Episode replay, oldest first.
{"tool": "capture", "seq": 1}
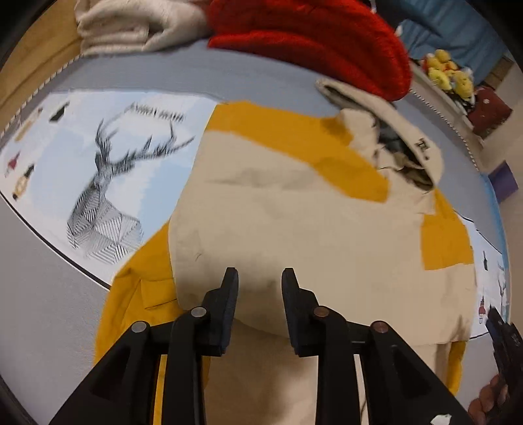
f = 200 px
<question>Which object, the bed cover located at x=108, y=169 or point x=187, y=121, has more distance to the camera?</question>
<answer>point x=187, y=121</answer>
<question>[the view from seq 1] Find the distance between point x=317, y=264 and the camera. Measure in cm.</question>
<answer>19.8 cm</answer>
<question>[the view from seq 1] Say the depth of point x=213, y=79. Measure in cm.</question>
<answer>31.8 cm</answer>
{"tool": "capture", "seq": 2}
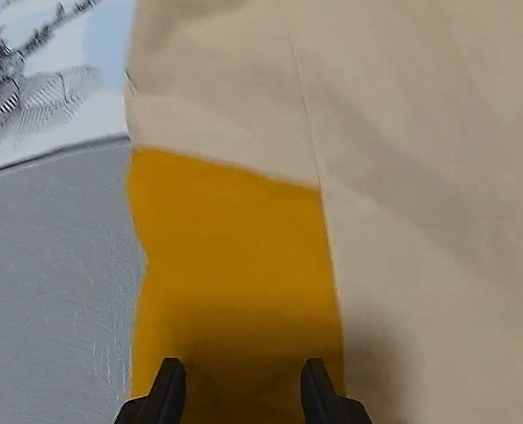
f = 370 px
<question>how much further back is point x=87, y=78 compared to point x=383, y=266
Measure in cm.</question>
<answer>8.3 cm</answer>
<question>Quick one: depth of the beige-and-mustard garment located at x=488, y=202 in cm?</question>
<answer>16.8 cm</answer>
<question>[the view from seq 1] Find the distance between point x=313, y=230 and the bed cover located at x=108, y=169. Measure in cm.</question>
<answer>27.2 cm</answer>
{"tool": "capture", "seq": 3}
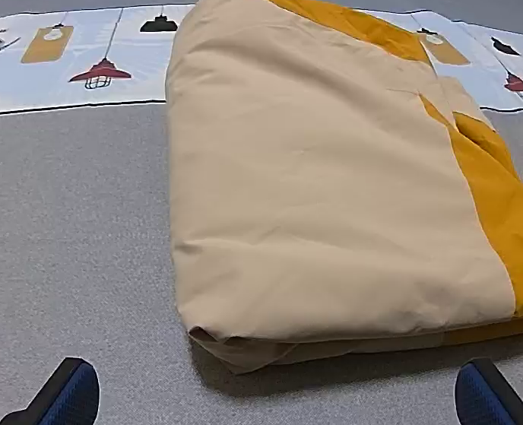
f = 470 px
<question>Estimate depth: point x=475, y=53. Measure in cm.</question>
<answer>70.5 cm</answer>
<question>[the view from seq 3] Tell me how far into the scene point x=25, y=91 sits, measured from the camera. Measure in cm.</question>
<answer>50.5 cm</answer>
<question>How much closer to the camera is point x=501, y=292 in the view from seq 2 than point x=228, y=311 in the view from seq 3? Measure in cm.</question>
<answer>9.0 cm</answer>
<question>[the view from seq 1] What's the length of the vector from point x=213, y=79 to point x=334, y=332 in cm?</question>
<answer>42.8 cm</answer>
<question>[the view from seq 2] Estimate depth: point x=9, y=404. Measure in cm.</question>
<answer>14.1 cm</answer>
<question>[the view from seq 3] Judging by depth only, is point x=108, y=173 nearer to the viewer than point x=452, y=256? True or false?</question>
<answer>false</answer>
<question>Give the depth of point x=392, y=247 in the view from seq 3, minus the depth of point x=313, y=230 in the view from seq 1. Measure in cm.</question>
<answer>5.9 cm</answer>
